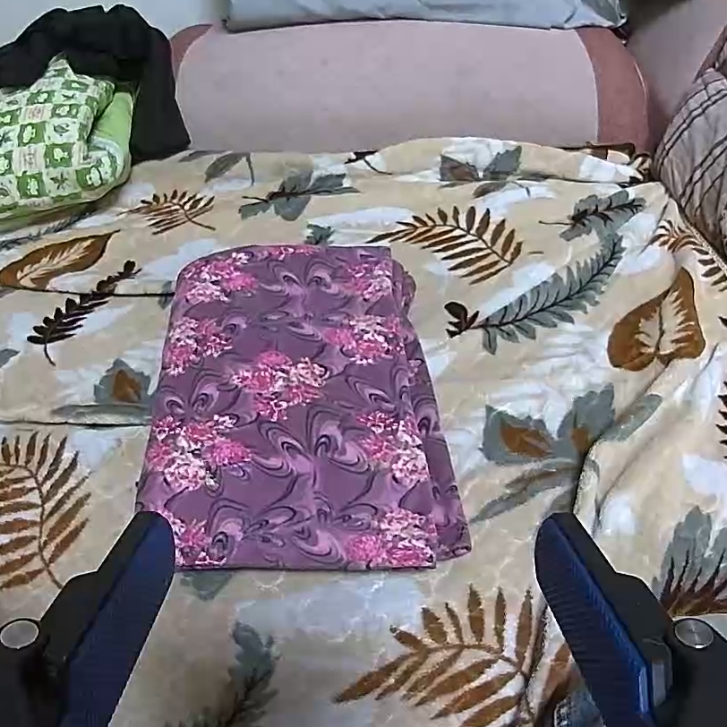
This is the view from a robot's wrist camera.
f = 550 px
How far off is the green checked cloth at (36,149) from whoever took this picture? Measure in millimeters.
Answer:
It's 635 millimeters away.
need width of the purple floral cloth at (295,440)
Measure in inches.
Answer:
About 8.4 inches.
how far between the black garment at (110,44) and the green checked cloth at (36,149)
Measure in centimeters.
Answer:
Approximately 22.6 centimeters.
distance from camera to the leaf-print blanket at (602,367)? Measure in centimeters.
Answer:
Somewhere near 44.7 centimeters.
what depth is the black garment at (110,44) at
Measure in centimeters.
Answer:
It's 70.0 centimeters away.
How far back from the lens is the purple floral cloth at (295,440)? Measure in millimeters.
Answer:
Roughly 380 millimeters from the viewpoint.
